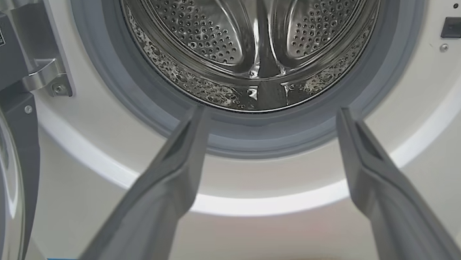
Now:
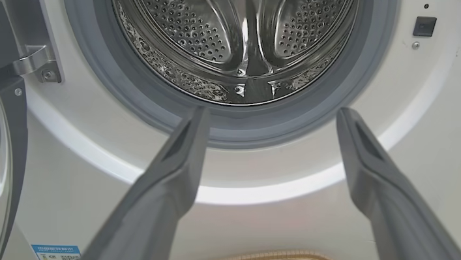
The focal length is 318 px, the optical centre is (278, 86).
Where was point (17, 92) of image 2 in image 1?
[27, 109]
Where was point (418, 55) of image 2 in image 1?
[447, 57]
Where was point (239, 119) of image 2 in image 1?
[255, 127]
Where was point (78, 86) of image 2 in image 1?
[89, 98]
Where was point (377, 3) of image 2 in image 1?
[402, 4]
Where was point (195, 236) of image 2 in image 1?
[213, 248]
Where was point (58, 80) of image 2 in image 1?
[69, 94]
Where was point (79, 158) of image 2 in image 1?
[93, 173]
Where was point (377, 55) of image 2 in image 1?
[402, 58]
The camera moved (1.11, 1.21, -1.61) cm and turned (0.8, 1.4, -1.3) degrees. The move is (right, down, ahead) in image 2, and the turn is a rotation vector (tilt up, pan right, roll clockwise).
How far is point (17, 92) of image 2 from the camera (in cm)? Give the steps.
Match in image 1: (27, 109)
Lens distortion: too large to triangulate
Estimated depth ≈ 26.1 cm
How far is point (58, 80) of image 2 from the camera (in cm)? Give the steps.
Match in image 1: (69, 94)
Lens distortion: too large to triangulate
Estimated depth ≈ 30.5 cm
